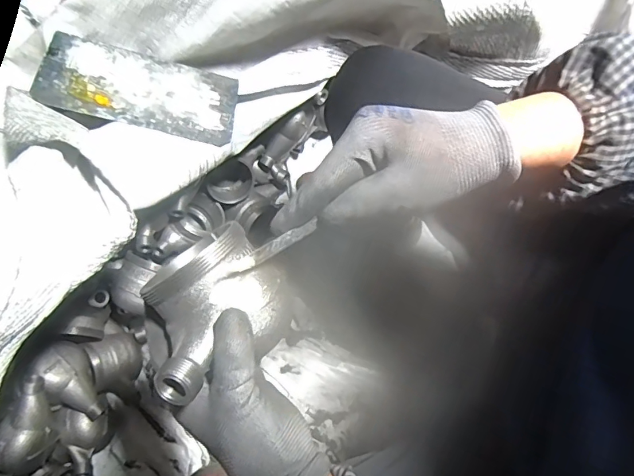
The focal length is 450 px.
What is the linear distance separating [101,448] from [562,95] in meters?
0.732

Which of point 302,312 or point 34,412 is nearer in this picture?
point 34,412

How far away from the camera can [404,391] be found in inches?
27.78

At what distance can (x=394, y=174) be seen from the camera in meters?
0.246

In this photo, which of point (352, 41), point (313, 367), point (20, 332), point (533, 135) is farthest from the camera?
point (313, 367)

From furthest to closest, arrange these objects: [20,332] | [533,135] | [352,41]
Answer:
1. [352,41]
2. [20,332]
3. [533,135]

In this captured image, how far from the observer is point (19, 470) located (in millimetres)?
552

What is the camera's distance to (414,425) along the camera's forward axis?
0.695 meters

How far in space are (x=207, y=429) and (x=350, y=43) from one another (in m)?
0.531

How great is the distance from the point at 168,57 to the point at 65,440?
54.0 cm

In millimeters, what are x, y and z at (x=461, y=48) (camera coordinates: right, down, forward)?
(201, -265, 626)

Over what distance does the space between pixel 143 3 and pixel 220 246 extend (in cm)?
42.7

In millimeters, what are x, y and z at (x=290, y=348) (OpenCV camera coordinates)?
(-41, 175, 711)

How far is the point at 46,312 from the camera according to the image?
415 millimetres

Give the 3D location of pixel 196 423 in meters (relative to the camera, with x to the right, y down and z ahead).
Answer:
(-0.073, 0.111, 0.269)

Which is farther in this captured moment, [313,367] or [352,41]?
[313,367]

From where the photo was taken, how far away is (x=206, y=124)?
22.77 inches

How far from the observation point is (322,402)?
0.691m

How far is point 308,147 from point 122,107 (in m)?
0.343

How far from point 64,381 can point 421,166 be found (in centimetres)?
58.5

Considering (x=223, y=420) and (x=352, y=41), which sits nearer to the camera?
(x=223, y=420)

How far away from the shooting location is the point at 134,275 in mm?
619

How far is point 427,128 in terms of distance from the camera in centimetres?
24.4
